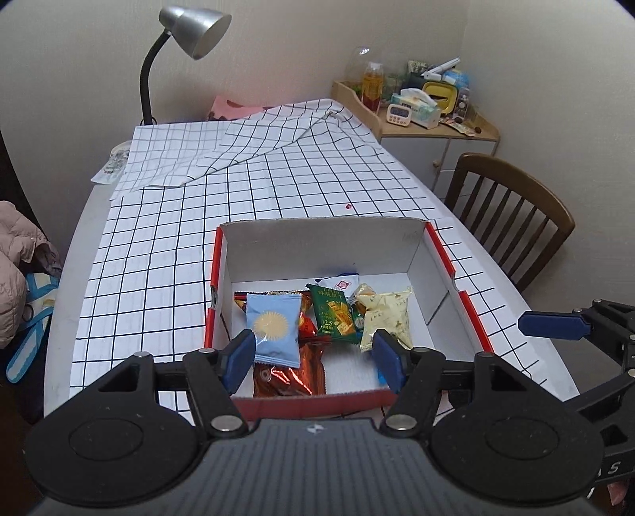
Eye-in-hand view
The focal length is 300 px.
Query: Measured from the camera, is the red foil packets at (x=290, y=373) farther than the spot at (x=533, y=168)? Reply YES or NO.
Result: NO
Query: The red-and-white box at (x=445, y=254) is how far from the checked desk at (x=159, y=278)? A rough figure will do.
Result: They're about 42 centimetres apart.
Query: Depth estimate for the checked desk at (x=159, y=278), please. A rough figure will do.
Result: Roughly 42 centimetres from the viewpoint.
Query: As seen in the photo, which lies farther from the camera: the spot at (x=349, y=101) or the red-and-white box at (x=445, y=254)?
Result: The spot at (x=349, y=101), by depth.
